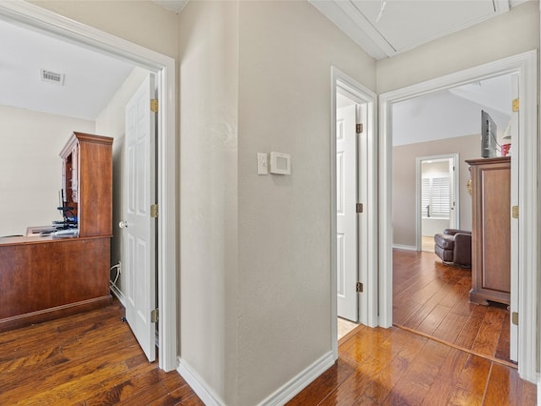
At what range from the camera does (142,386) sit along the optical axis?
1666mm

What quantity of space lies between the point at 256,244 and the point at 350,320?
1715 mm

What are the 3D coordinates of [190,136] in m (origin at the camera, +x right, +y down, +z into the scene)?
(-0.53, -0.44, 1.71)

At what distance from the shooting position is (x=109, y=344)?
215 cm

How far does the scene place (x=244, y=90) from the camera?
1374 millimetres

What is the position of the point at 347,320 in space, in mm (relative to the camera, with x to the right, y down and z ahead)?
(749, 1156, 2620)

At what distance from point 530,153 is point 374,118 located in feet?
3.62

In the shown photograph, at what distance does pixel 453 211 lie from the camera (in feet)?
21.2

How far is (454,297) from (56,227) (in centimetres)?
523

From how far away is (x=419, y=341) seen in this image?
7.45 feet

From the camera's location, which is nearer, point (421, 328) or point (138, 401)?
point (138, 401)

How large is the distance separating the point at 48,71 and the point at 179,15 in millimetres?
1924

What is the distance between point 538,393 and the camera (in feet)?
5.44

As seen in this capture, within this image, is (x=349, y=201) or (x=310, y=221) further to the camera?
(x=349, y=201)

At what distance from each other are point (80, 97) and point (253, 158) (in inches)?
133

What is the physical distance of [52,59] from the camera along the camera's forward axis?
7.98 ft

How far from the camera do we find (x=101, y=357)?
1962 mm

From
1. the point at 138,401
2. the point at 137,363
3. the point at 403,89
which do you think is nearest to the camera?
the point at 138,401

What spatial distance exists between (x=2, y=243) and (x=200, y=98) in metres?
2.45

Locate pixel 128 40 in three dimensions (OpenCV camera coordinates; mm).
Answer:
(-897, -1022, 1607)

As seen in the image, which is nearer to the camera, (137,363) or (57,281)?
(137,363)

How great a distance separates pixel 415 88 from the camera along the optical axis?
2311 millimetres

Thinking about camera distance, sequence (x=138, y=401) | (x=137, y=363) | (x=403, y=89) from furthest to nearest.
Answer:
(x=403, y=89), (x=137, y=363), (x=138, y=401)
